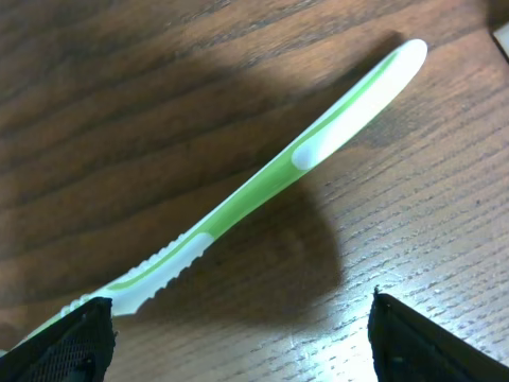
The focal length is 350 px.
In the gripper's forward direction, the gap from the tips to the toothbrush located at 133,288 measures 1.3 centimeters.
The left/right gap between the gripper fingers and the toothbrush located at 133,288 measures 3.1 centimeters to the left.
